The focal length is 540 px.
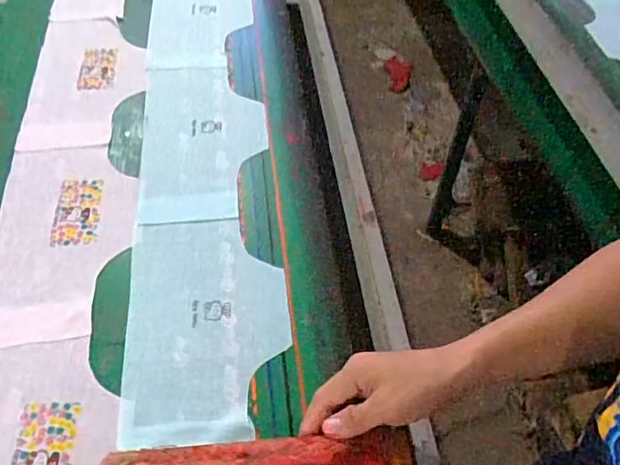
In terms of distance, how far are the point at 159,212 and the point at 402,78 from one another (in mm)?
1812

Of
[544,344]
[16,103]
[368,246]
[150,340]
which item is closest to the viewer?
[544,344]

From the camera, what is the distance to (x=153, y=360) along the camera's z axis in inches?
21.22

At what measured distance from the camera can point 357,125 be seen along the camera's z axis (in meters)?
2.161

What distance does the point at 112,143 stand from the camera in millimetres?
714

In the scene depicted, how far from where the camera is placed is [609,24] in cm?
97.5

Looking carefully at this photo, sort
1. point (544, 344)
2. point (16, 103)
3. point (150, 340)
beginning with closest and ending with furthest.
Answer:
point (544, 344), point (150, 340), point (16, 103)

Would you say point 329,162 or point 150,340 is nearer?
point 150,340

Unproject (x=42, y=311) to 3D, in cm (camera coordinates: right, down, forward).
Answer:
(-27.7, 8.2, 55.8)

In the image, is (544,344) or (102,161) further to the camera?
(102,161)

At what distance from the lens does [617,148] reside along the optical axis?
79.2cm

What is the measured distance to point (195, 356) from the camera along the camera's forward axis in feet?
1.790

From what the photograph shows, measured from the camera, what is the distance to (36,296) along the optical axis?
56.8 cm

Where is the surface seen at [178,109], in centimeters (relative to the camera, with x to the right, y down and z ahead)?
(-18.4, -17.1, 75.4)

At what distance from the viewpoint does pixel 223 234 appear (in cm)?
62.9

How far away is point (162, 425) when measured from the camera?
19.60 inches

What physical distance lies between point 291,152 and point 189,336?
28.4cm

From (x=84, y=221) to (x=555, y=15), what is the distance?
906 mm

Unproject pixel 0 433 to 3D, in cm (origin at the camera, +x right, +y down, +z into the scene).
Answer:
(-28.1, 18.2, 49.0)

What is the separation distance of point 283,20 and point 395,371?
2.280ft

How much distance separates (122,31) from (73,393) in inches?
22.55

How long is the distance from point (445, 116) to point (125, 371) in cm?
196.7

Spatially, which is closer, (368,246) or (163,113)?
(368,246)
